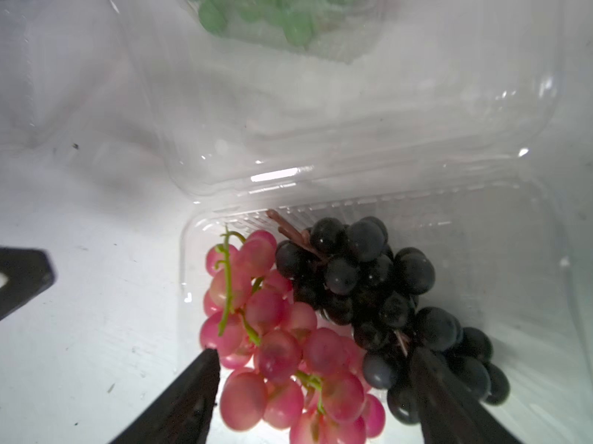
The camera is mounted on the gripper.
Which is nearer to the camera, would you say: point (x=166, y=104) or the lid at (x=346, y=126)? The lid at (x=346, y=126).
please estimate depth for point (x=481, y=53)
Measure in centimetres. Roughly 15.2 centimetres.
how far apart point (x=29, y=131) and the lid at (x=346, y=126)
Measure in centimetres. Roughly 29.7 centimetres.
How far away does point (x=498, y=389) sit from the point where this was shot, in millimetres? Roughly 114 millimetres.
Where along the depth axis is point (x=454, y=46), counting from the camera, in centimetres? Roughly 15.7 centimetres.
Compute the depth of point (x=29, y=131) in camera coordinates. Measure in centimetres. Roughly 25.4 centimetres.
